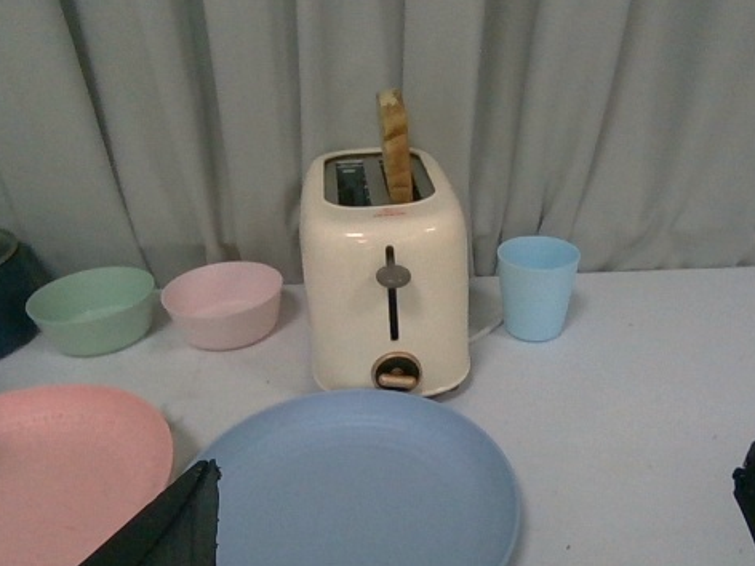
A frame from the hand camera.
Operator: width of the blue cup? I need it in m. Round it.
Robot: About 0.06 m.
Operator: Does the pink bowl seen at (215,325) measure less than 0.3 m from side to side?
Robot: Yes.
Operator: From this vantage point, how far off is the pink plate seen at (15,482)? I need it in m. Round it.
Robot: About 0.46 m.
